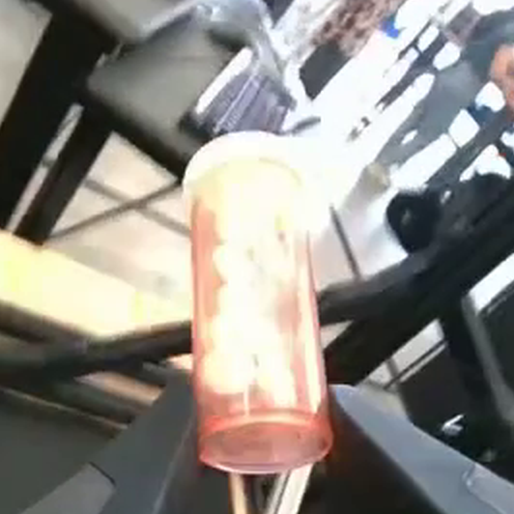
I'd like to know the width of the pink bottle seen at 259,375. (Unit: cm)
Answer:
2.2cm.
